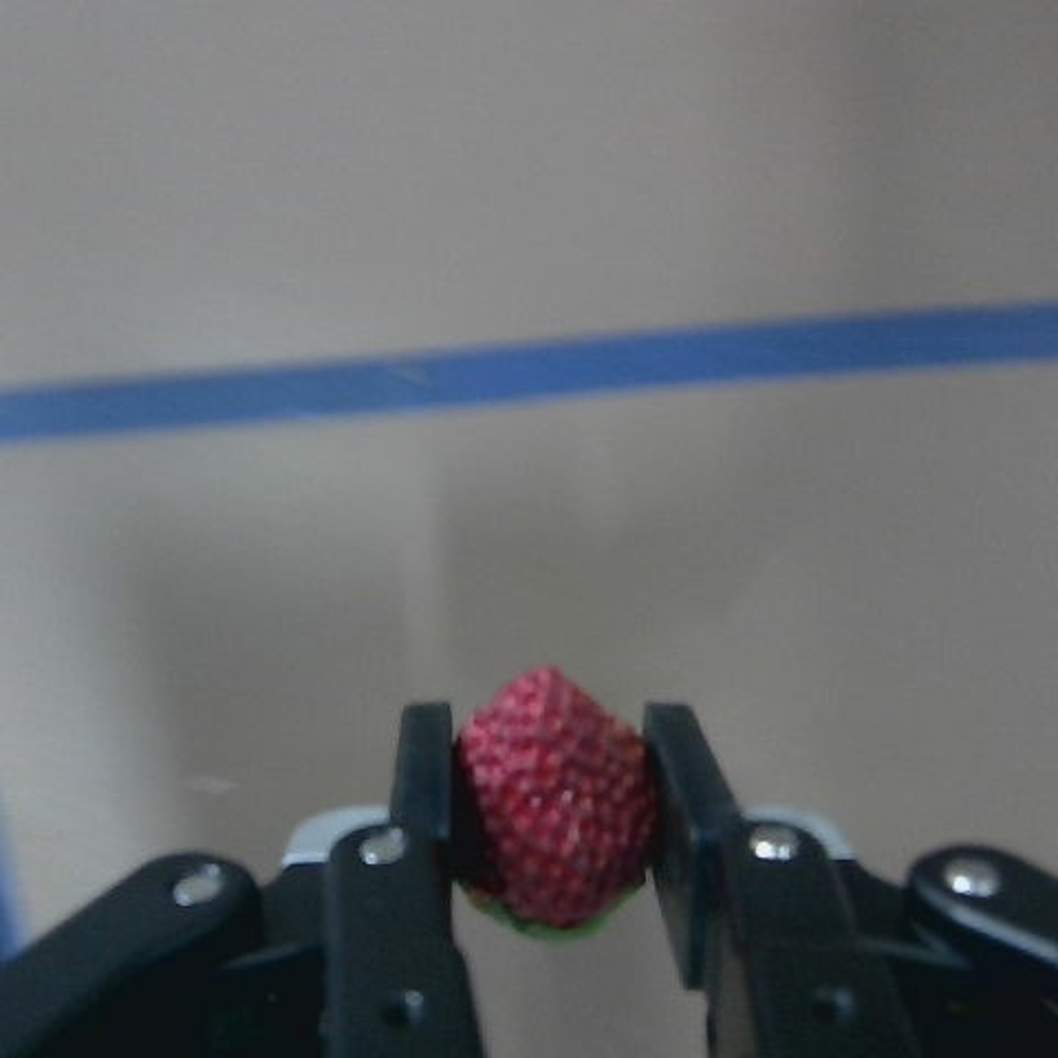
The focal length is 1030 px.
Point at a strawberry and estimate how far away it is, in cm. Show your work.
Pixel: (554, 772)
Edge pixels: (556, 668), (556, 929)
Size in the image = 929 - 668 = 261 px
Real size: about 3.4 cm
Depth = focal length * real size / size in the image = 1030 * 3.4 / 261 = 13.4 cm
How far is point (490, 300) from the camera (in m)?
0.176
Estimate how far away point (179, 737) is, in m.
0.197
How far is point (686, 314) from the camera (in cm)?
17.6
